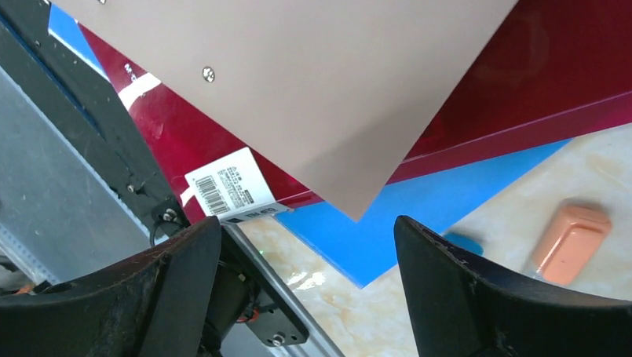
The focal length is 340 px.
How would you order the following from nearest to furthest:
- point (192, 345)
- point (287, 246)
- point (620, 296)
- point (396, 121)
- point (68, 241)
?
1. point (192, 345)
2. point (396, 121)
3. point (620, 296)
4. point (287, 246)
5. point (68, 241)

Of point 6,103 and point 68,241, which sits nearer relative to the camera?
point 6,103

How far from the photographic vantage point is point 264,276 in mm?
338

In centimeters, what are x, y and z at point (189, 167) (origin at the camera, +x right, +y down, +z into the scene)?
(-9.6, -0.8, 25.8)

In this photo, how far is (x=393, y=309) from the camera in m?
0.284

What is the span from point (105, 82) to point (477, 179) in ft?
0.978

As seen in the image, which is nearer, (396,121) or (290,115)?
(396,121)

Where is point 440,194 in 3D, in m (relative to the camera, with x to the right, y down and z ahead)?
(0.075, 0.009, 0.203)

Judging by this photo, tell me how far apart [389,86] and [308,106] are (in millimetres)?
41

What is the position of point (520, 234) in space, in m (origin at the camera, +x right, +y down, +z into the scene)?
(0.124, 0.034, 0.204)

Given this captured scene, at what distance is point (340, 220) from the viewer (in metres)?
0.242

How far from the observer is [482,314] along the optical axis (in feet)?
0.241

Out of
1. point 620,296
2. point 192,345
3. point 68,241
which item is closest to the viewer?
point 192,345

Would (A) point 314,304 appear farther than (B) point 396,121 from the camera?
Yes

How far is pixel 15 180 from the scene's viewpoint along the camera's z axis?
448 mm

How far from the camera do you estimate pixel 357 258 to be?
0.818 ft

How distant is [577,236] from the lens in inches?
6.99

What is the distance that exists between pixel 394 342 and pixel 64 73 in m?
0.384

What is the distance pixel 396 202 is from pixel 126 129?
0.245 m

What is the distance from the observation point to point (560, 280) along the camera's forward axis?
0.194 metres

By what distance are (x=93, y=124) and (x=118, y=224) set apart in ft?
0.430

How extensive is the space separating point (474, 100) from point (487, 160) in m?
0.037

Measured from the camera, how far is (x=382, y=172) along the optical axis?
165mm
